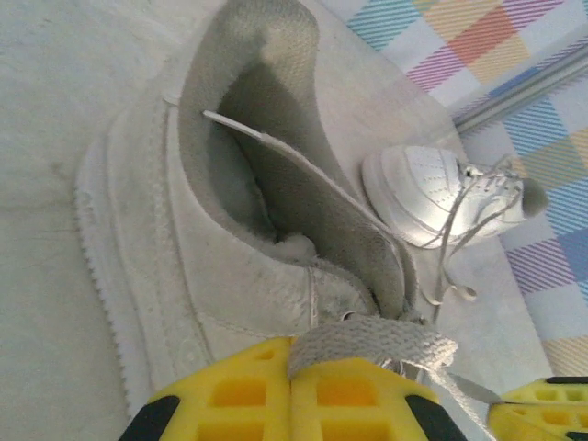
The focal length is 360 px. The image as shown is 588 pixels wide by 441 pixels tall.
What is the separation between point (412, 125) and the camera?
55.6 cm

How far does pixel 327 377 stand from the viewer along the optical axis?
72mm

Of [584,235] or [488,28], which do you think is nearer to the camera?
[488,28]

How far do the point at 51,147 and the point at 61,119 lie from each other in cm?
1.7

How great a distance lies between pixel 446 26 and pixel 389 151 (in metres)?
0.340

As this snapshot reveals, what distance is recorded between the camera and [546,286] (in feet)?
2.197

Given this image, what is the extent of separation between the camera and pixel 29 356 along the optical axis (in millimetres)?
131

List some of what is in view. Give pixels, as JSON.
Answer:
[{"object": "flat white lace", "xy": [377, 339]}]

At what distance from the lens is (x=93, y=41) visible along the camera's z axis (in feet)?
0.663

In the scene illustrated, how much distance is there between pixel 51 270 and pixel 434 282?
364mm

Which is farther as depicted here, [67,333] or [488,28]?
[488,28]

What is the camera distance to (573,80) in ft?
2.240

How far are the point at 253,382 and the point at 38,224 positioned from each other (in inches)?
5.06

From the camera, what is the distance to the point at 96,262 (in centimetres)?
16.0

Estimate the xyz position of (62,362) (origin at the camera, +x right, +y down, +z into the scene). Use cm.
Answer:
(-8.7, 5.4, 13.7)

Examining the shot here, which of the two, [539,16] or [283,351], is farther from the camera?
[539,16]

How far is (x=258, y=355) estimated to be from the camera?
0.081 m

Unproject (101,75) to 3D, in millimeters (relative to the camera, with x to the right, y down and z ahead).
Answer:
(-104, -81, 198)
